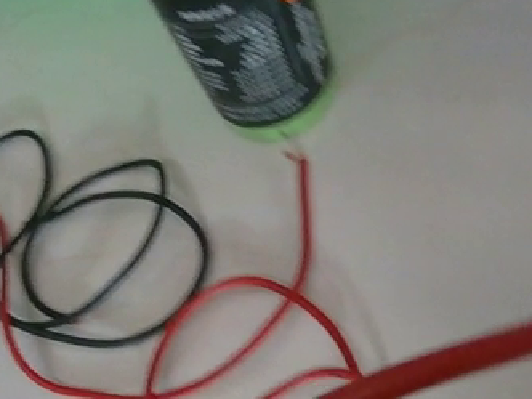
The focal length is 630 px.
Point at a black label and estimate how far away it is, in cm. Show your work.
Pixel: (247, 31)
Opposite edges: (187, 62), (313, 4)
Span in pixels = sqrt((313 - 187)^2 + (62 - 4)^2) = 139 px
Physical span: about 4.5 cm
Distance from the camera = focal length * physical span / span in pixels = 630 * 4.5 / 139 = 20.4 cm
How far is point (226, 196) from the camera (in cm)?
24.3
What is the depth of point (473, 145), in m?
0.22
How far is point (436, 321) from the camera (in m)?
0.20
